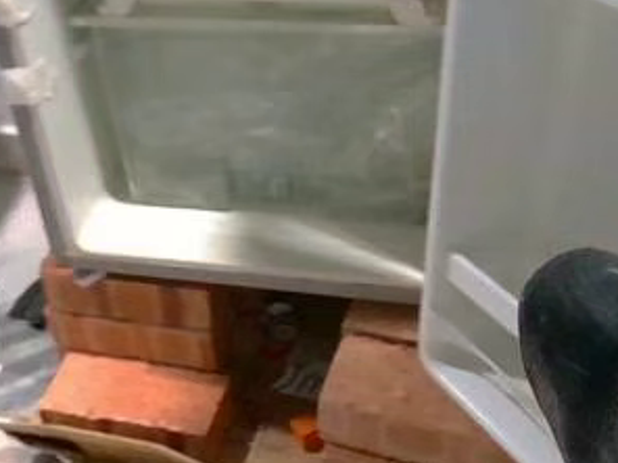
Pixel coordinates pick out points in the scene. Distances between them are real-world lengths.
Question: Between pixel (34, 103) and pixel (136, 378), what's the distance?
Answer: About 35.1 centimetres.

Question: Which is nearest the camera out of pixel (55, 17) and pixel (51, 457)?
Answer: Pixel (55, 17).

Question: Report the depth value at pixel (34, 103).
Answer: About 78.5 centimetres.

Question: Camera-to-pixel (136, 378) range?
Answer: About 96.8 centimetres.

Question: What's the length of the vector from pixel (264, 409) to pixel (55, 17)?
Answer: About 50.3 centimetres.

